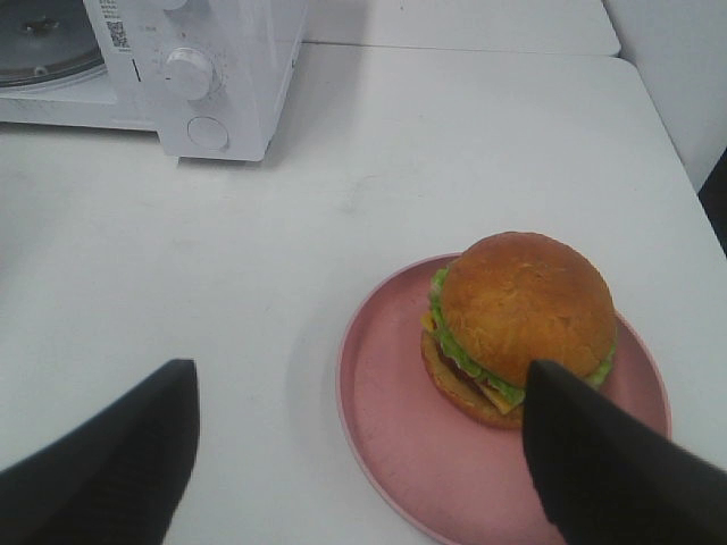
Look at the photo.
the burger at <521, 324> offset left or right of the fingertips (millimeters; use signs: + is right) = 83
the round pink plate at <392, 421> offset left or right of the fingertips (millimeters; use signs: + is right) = 22
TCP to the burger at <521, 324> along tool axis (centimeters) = 15.2
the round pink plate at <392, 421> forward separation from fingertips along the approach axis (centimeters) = 19.8
